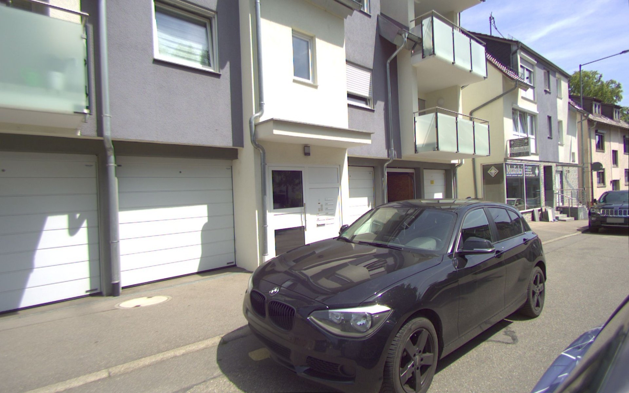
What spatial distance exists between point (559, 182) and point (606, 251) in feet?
41.3

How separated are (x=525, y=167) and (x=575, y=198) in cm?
831

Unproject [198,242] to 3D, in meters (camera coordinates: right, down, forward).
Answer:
(-2.28, 0.98, 6.60)

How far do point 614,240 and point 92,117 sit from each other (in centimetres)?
1506

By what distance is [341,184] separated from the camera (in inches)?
321

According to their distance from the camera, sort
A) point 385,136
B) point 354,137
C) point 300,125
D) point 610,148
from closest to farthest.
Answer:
1. point 300,125
2. point 354,137
3. point 385,136
4. point 610,148

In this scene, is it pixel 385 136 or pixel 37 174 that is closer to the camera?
pixel 37 174

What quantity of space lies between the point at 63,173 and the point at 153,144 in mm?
1396

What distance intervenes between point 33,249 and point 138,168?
1.91m

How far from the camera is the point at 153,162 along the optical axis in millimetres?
6056

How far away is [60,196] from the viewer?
513 cm

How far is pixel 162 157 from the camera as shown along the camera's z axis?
616cm

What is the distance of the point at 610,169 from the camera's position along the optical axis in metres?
26.1

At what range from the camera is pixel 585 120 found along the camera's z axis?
24.2 meters

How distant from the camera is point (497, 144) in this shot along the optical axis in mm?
14870

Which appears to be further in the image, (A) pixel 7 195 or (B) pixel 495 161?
(B) pixel 495 161

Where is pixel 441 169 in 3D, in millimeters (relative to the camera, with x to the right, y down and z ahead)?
(5452, -929, 13539)

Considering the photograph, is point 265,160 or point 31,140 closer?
point 31,140

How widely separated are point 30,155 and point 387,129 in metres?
8.47

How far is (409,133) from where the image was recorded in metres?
10.4

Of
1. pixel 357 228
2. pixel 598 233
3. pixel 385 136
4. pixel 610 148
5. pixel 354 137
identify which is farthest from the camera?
pixel 610 148

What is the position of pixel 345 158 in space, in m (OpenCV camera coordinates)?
(0.89, -0.84, 8.28)

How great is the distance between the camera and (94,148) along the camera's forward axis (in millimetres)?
5200
